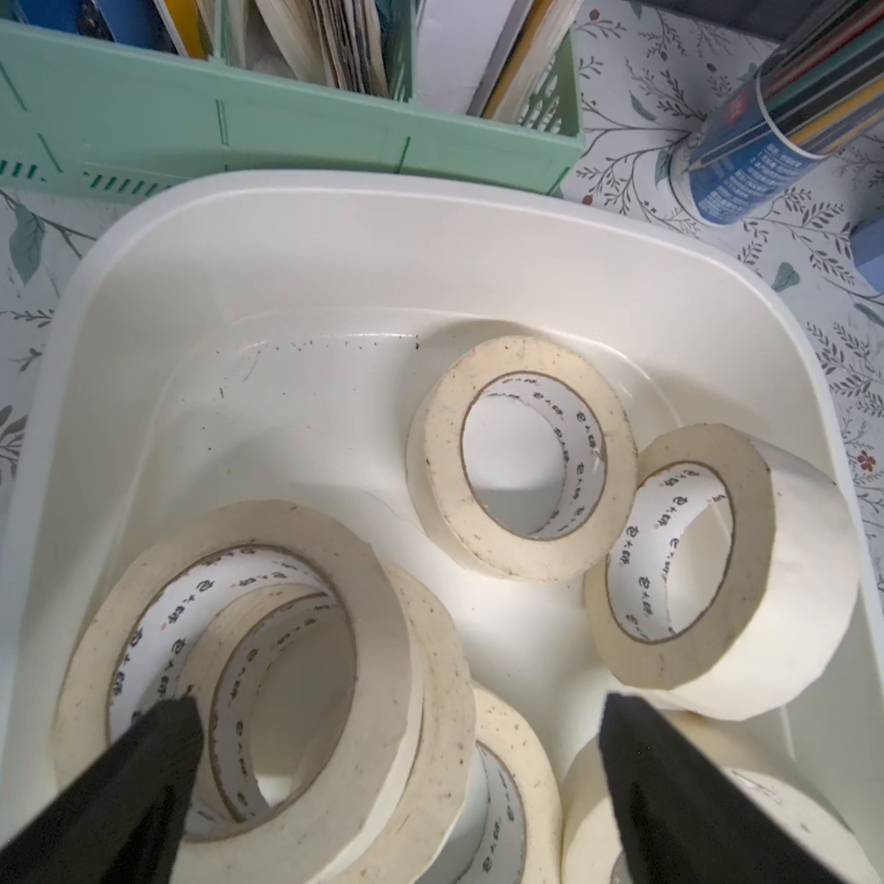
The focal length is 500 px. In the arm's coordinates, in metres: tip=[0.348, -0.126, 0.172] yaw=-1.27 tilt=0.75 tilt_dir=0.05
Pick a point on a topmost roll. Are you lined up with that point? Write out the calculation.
Topmost roll: at (387, 635)
Where the gripper would land if lowered straight down: (348, 668)
Gap right in the picture ≈ 0.012 m
Gap up in the picture ≈ 0.009 m
Picture right, in the arm's axes = (cos(yaw), sin(yaw)) = (cos(-1.27), sin(-1.27)) = (0.296, -0.955)
Picture up, in the arm's axes = (-sin(yaw), cos(yaw)) = (0.955, 0.296)
Move = gap right * picture right + gap up * picture up = 0.012 * (0.296, -0.955) + 0.009 * (0.955, 0.296) = (0.012, -0.009) m
Goal = tip + move = (0.348, -0.126) + (0.012, -0.009) = (0.360, -0.135) m
Length of the move = sqrt(0.012^2 + (-0.009)^2) = 0.015 m
Lined up (within 0.02 m)? 0.015 < 0.02, so yes
